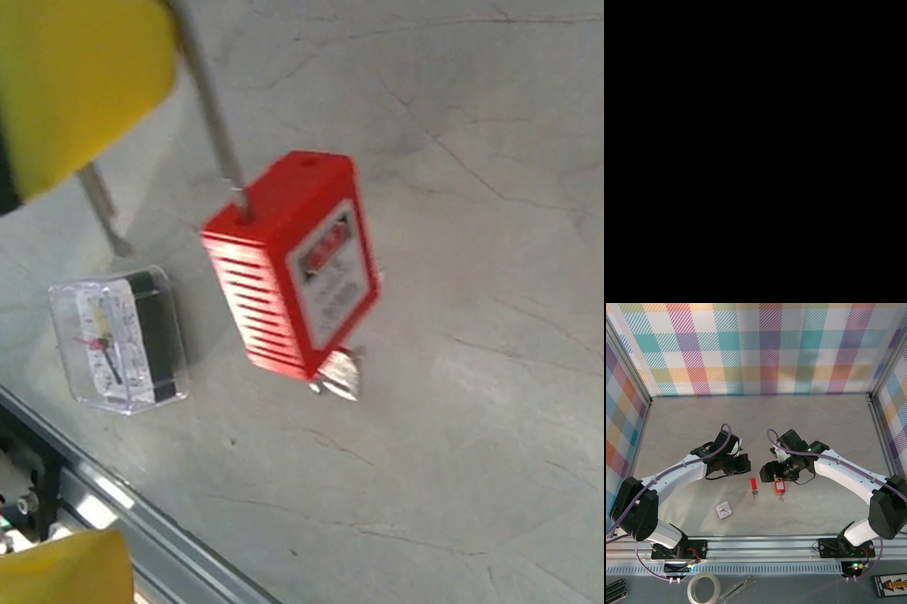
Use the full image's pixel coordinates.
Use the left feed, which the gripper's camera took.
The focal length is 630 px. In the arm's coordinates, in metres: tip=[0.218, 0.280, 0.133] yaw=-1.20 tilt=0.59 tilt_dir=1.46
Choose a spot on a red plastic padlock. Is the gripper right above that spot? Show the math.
Red plastic padlock: at (293, 266)
Going straight down, the gripper lands at: (567, 367)
Offset right in the image: about -0.043 m
Offset up in the image: about 0.037 m
Image right, in the arm's axes = (cos(yaw), sin(yaw)) = (cos(-1.20), sin(-1.20)) = (0.362, -0.932)
Image up, in the arm's axes = (-sin(yaw), cos(yaw)) = (0.932, 0.362)
Move = offset right * image right + offset up * image up = -0.043 * (0.362, -0.932) + 0.037 * (0.932, 0.362) = (0.019, 0.053) m
New position = tip + move = (0.218, 0.280) + (0.019, 0.053) = (0.237, 0.333) m
Distance to move = sqrt(0.019^2 + 0.053^2) = 0.056 m
Lined up (within 0.02 m)? 0.056 >= 0.02, so no
